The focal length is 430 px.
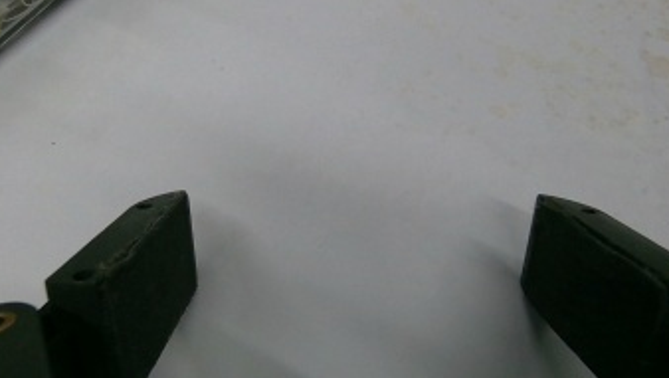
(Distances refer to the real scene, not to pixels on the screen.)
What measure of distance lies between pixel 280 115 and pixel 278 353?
0.212 feet

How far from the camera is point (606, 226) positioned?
76mm

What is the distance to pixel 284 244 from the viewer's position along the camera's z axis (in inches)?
4.10

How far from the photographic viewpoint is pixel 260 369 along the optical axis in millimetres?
90

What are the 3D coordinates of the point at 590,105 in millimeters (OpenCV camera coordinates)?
(76, -25, 130)

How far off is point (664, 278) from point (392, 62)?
0.094 m

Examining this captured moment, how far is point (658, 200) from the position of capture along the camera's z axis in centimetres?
11.5

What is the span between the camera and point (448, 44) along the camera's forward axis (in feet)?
0.457

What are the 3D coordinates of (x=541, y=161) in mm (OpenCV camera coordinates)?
(57, -8, 119)

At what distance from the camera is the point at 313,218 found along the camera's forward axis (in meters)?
0.108

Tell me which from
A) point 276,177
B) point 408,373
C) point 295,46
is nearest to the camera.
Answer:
point 408,373

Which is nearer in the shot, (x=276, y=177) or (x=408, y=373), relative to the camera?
(x=408, y=373)

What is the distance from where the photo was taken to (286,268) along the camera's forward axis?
3.99 inches

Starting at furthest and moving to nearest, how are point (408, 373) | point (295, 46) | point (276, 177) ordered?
point (295, 46)
point (276, 177)
point (408, 373)

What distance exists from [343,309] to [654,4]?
0.501 ft

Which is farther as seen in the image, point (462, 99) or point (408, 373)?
point (462, 99)

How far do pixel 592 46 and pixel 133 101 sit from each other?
14.4 centimetres

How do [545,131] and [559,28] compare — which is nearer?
[545,131]

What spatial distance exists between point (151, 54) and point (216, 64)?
2.1 centimetres

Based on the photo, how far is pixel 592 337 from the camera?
0.073 meters

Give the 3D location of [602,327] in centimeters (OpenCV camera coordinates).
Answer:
(4.4, 2.3, 7.1)

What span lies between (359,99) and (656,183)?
0.084 meters

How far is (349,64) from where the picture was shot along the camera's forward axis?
0.437 ft
